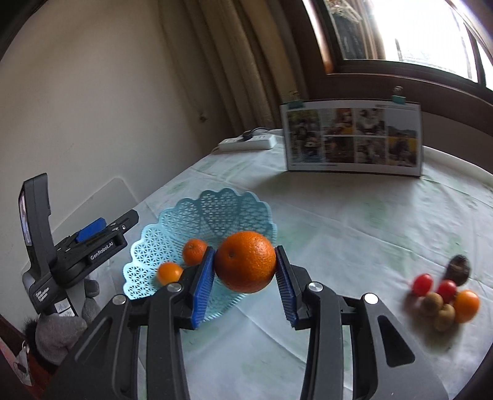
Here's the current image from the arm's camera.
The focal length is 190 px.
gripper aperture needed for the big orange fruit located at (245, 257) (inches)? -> about 1.4 in
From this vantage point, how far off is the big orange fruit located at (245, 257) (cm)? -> about 9.9 cm
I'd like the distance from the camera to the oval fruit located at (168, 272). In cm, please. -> about 22.0 cm
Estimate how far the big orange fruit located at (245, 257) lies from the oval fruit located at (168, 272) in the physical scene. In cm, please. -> about 16.7 cm
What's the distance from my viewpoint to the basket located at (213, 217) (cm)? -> about 30.6 cm
